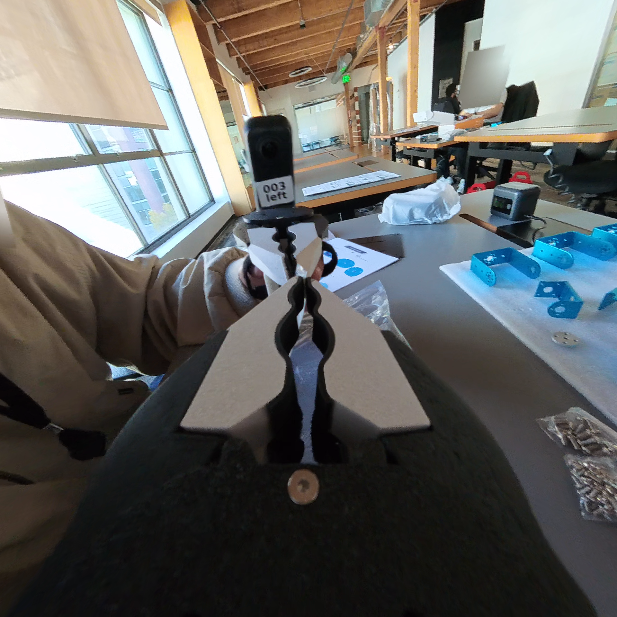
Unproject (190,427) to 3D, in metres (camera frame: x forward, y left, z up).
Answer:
(0.064, 0.029, -0.029)

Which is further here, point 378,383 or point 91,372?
point 91,372

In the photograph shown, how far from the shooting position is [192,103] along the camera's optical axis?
3.919 m

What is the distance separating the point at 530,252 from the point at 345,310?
1.537 feet

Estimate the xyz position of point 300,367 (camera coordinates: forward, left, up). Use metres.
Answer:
(0.316, 0.010, -0.072)

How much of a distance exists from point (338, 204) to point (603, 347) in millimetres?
1041

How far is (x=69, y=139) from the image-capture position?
2.062 m

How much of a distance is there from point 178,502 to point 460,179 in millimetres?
3569

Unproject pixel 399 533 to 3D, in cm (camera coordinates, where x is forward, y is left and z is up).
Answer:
(4.4, -1.5, -3.8)

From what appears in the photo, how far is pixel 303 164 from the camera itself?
110.50 inches

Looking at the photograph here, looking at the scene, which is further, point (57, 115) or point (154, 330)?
point (57, 115)

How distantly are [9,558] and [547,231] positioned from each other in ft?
2.641

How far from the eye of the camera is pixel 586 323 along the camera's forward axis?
0.276m

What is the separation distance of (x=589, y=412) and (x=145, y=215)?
11.619 ft

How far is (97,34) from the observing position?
221.4 centimetres

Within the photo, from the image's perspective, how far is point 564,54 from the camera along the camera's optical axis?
143.96 inches

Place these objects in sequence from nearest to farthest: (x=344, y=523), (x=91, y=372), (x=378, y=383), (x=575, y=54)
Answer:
(x=344, y=523) < (x=378, y=383) < (x=91, y=372) < (x=575, y=54)

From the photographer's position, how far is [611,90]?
133.05 inches

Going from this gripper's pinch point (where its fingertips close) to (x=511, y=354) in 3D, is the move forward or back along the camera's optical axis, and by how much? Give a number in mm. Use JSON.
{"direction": "forward", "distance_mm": 115}

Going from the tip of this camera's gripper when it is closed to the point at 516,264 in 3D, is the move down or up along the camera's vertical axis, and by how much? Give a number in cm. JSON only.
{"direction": "up", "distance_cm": 5.0}

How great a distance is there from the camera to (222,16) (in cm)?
463.2

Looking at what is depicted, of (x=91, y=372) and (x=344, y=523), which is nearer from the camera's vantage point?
(x=344, y=523)

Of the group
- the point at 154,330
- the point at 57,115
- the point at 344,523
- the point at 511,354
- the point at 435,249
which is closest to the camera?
the point at 344,523

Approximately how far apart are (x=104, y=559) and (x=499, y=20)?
7321mm

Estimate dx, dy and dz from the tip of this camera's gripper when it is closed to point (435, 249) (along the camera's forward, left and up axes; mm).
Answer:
(346, -245, 99)

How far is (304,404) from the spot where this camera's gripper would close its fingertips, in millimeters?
165

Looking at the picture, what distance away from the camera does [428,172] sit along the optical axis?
1.104 m
